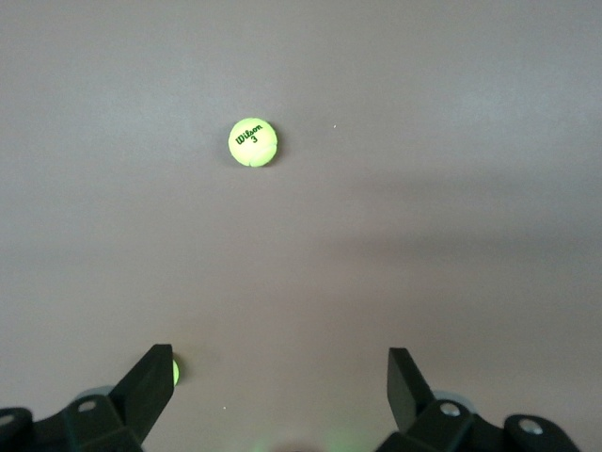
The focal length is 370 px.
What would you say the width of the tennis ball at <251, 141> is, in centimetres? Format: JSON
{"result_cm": 6.7}
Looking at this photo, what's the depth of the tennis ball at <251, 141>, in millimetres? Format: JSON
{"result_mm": 495}
